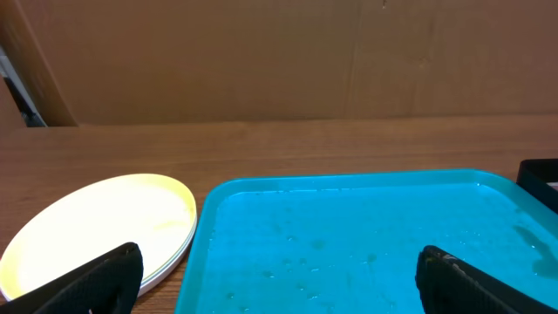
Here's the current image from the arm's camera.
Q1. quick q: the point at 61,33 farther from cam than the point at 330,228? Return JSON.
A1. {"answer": true}

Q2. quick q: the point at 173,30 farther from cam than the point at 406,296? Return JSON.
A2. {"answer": true}

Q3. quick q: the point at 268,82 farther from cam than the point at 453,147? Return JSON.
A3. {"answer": true}

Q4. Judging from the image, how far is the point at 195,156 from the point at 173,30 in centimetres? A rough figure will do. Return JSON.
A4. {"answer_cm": 25}

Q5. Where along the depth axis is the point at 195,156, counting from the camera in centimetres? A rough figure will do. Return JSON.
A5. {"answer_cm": 48}

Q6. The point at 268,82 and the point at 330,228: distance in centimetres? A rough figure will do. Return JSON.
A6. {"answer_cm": 35}

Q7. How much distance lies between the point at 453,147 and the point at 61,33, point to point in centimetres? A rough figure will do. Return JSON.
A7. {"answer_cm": 76}

